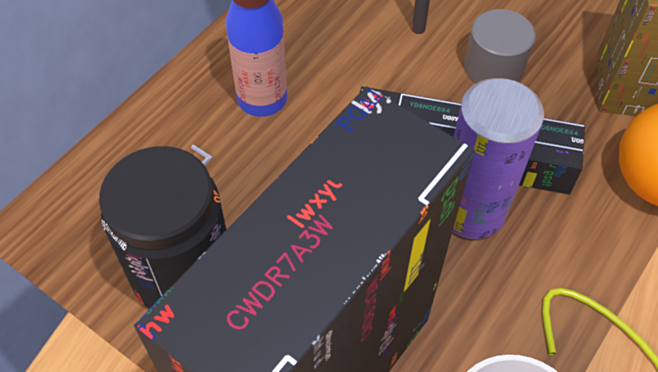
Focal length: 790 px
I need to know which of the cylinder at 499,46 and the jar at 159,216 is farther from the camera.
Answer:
The cylinder.
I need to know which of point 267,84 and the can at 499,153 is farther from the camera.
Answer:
Point 267,84.
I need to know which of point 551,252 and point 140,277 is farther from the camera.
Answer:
Point 551,252.
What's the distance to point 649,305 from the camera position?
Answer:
Point 649,305 sits about 22.8in away.
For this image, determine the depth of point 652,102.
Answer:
I'd say 25.8in.
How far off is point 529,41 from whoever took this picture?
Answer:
Roughly 25.9in from the viewpoint.
